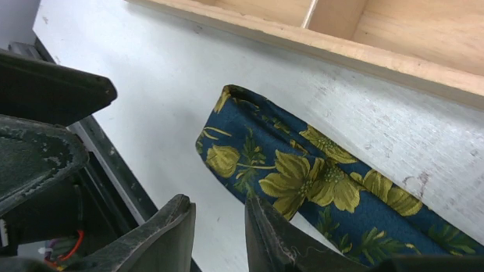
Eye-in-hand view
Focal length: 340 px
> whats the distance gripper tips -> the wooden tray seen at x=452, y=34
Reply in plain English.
The gap between the jaw tips and the wooden tray seen at x=452, y=34 is about 131 mm.
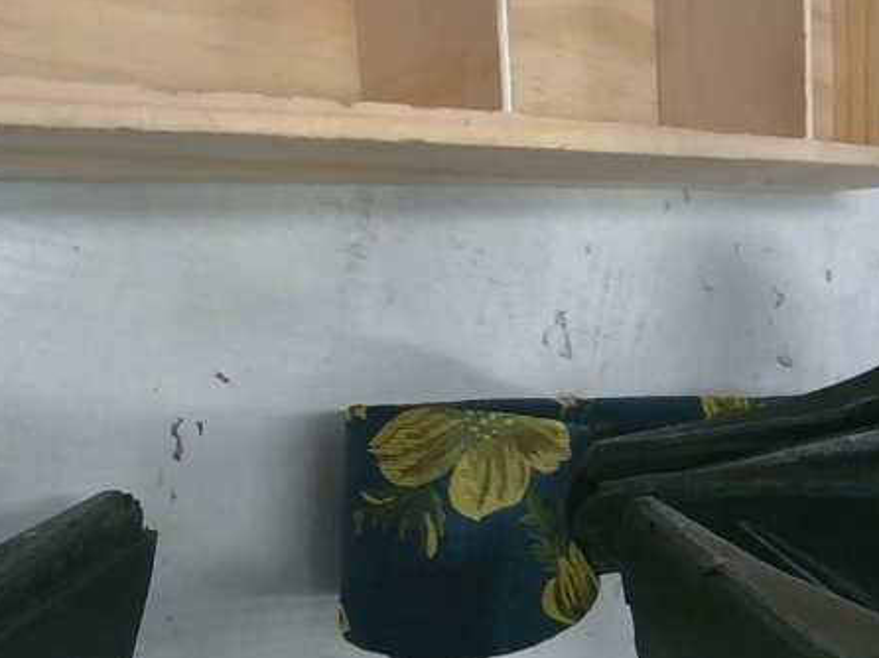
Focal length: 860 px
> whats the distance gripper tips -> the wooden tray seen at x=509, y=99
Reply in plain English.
The gap between the jaw tips and the wooden tray seen at x=509, y=99 is about 80 mm.
